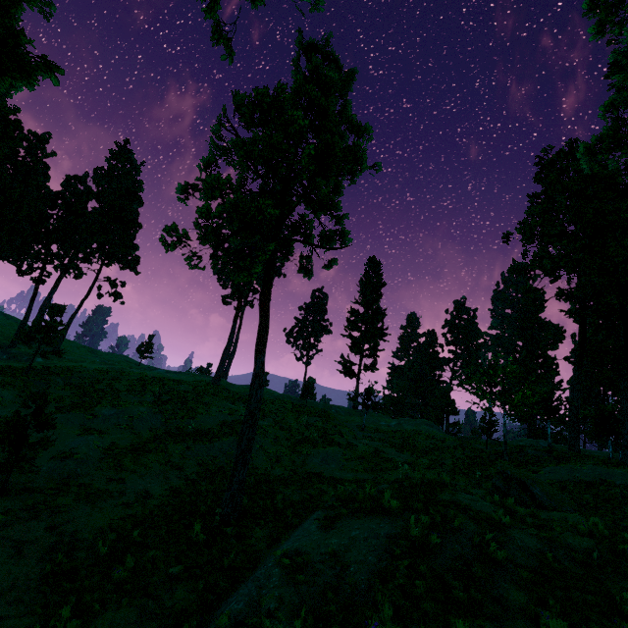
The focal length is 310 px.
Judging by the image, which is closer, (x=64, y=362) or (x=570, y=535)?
(x=570, y=535)

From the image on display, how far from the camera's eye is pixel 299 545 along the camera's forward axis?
298 inches

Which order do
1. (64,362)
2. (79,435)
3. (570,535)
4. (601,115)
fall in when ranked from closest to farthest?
(570,535)
(601,115)
(79,435)
(64,362)

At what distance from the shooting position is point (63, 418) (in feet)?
63.3

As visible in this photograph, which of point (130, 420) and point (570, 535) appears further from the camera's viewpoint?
point (130, 420)

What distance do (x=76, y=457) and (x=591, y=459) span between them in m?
32.2

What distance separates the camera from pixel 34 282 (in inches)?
1490

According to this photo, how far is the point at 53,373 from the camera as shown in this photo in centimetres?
2720

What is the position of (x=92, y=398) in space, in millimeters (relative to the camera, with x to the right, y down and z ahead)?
(-17320, 6644, 24578)

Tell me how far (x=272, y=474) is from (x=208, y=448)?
5816 millimetres

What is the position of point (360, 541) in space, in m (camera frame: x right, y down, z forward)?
(1.07, 5.20, 7.19)

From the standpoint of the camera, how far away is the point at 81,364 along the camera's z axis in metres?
33.8

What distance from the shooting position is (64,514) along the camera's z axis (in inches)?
410

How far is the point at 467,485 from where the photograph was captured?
17016 millimetres

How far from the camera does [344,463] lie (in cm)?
1977

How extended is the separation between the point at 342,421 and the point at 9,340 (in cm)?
5094

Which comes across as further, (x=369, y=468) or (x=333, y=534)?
(x=369, y=468)

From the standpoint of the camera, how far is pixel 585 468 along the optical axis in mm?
18516

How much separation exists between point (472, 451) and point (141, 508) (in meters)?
25.0

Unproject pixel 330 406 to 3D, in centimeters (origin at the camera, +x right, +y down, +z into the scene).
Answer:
(220, 1260, 4266)

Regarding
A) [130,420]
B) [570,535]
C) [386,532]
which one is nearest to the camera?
[386,532]

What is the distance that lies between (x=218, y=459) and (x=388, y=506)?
13.5 meters

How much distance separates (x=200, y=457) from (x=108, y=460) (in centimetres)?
468
